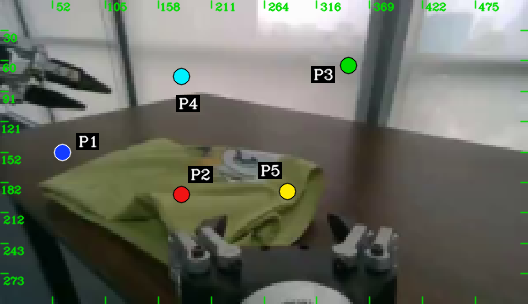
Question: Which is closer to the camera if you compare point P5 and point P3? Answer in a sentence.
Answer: The nearer one is point P5.

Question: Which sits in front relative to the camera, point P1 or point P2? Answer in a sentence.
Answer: That's point P2.

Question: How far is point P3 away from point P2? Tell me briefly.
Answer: 70.9 centimetres

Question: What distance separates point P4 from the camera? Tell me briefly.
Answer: 119.6 centimetres or so.

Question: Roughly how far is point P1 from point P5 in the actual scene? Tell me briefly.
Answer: Somewhere around 40.5 centimetres.

